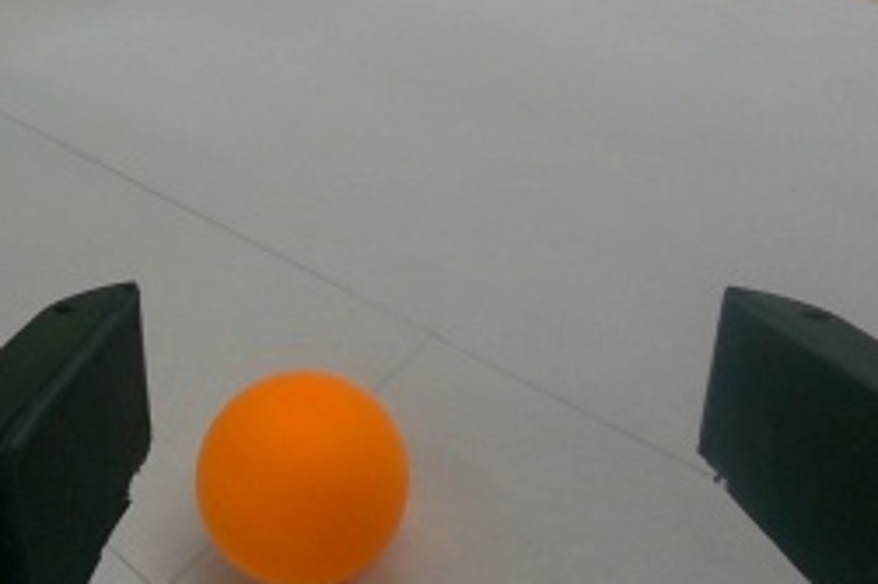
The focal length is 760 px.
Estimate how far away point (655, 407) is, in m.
0.18
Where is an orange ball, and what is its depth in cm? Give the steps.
Pixel: (302, 459)
Edges: (227, 405), (375, 554)
Apparent size = sqrt((375 - 227)^2 + (554 - 405)^2) = 210 px
Actual size: about 3.8 cm
Depth = focal length * actual size / apparent size = 760 * 3.8 / 210 = 13.8 cm
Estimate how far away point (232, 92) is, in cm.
31.4
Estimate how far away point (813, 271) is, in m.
0.21
